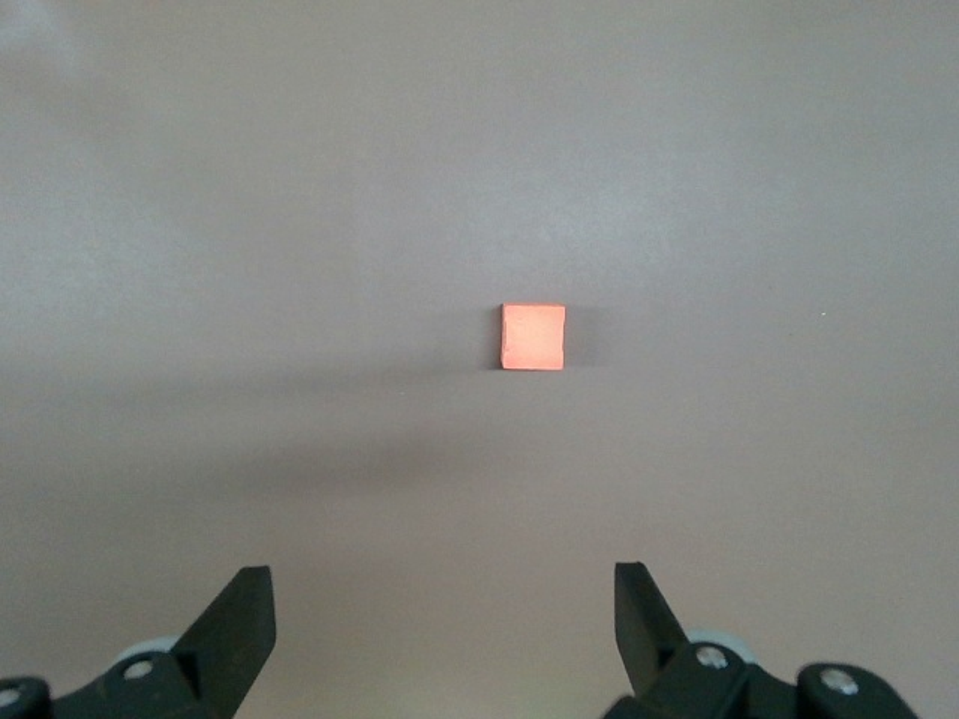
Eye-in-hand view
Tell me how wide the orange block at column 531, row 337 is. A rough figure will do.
0.06 meters
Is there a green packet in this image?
no
